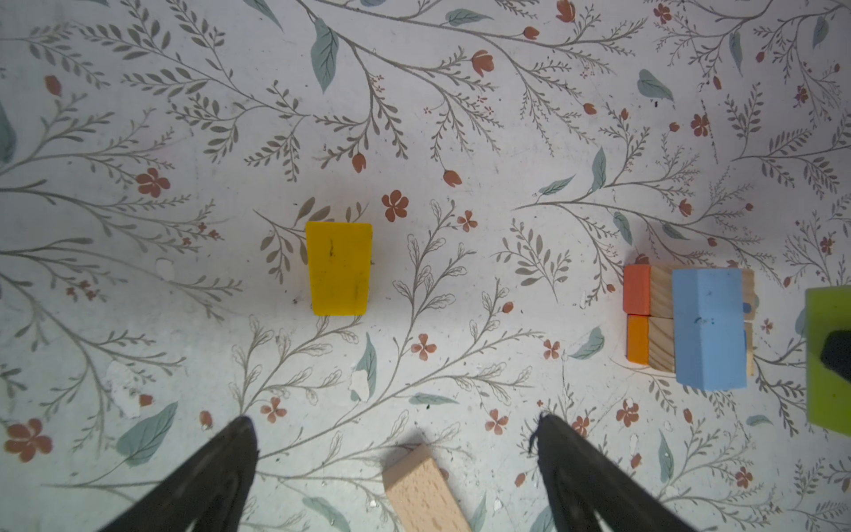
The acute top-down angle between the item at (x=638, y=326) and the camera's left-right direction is 87 degrees.
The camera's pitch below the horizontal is 75 degrees.
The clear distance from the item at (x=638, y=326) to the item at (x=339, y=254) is 17.3 centimetres.
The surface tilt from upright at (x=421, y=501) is 89 degrees.
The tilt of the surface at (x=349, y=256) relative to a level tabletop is 45 degrees.
